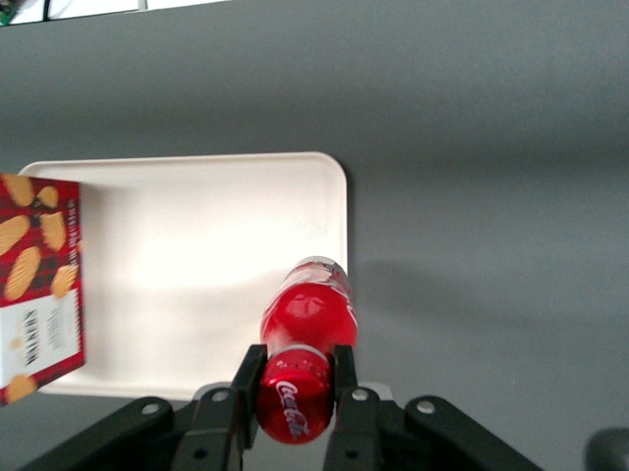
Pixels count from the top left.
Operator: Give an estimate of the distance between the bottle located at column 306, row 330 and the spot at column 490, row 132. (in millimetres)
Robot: 313 mm
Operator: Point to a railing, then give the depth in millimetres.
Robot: Not found
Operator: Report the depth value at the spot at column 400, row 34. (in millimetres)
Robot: 379 mm
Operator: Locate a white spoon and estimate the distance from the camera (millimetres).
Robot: Not in this picture
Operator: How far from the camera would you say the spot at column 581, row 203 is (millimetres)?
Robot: 371 mm
